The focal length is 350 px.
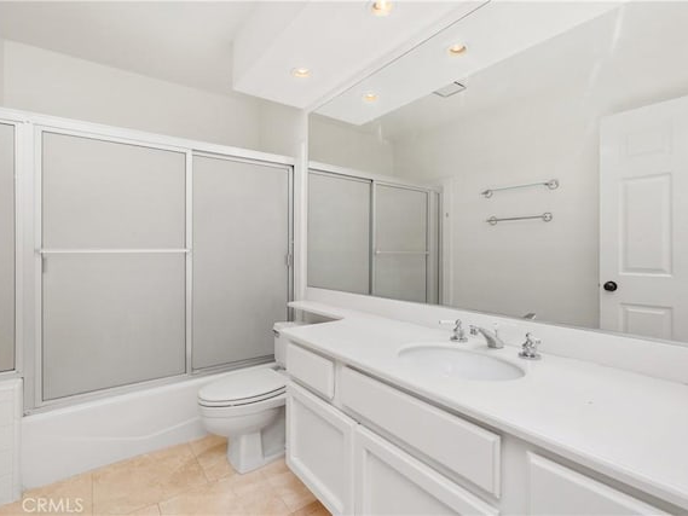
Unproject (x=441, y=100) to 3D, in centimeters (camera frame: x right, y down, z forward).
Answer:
(46, -74, 165)

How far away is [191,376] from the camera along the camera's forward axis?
2186mm

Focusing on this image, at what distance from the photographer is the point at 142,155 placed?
2028mm

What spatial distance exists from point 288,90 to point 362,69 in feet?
1.62

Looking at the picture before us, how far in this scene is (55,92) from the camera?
2.29 meters

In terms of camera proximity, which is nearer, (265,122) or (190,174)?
(190,174)

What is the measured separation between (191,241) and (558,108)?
6.56ft

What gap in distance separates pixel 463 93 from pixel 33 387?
2.52 meters

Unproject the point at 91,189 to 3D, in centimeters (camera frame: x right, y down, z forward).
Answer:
(-137, -37, 188)

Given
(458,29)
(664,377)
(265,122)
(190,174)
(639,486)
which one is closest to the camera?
(639,486)

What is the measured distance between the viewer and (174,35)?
211 centimetres

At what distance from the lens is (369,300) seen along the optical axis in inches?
78.6

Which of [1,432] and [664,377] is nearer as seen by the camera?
[664,377]

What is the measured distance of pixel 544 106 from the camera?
1272 millimetres

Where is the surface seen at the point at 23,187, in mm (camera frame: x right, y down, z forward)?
(-1579, -346, 1710)

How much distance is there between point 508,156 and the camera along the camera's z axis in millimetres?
1399

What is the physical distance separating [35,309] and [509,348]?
2.21 metres

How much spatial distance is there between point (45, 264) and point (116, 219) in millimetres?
394

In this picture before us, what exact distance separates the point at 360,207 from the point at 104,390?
1797 millimetres

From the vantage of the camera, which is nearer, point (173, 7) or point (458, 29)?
point (458, 29)

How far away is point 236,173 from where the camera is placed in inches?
92.6

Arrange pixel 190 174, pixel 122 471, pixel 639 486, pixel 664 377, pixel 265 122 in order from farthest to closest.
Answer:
pixel 265 122
pixel 190 174
pixel 122 471
pixel 664 377
pixel 639 486

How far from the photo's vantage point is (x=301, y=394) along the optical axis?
148cm
